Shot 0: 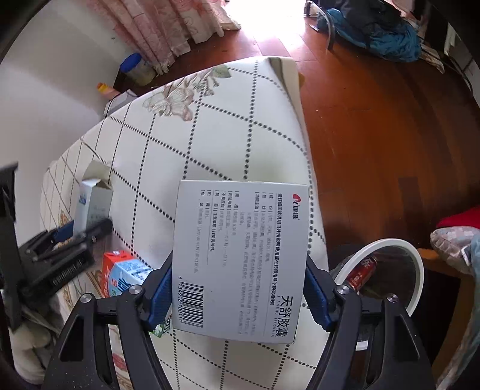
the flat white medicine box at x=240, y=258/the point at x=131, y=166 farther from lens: The point at x=131, y=166.
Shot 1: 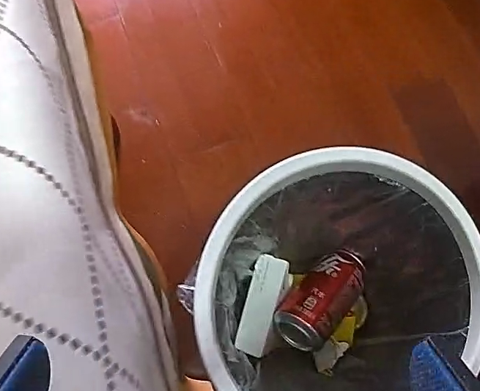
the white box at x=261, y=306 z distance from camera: 19.2 inches.
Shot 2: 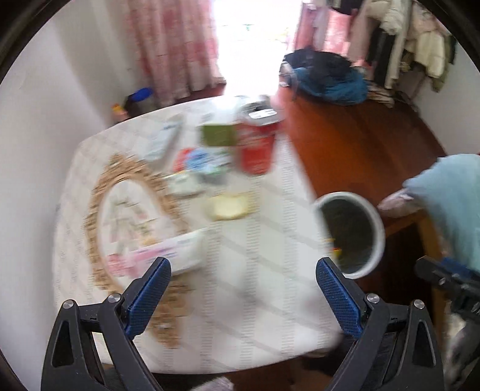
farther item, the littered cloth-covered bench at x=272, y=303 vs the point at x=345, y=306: The littered cloth-covered bench at x=272, y=303.
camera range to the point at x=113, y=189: 12.6 inches.
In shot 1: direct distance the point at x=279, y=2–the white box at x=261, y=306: 20.7 inches.
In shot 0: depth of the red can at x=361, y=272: 15.2 inches.
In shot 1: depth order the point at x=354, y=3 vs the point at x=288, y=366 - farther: The point at x=354, y=3.
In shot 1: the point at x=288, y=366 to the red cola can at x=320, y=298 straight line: 3.8 inches.
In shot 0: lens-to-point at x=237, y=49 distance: 27.0 inches.
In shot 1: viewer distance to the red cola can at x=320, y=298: 18.4 inches.
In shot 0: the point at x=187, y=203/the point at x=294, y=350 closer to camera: The point at x=187, y=203.
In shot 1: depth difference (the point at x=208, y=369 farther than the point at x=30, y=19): 3.7 inches.
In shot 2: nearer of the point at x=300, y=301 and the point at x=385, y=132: The point at x=300, y=301.
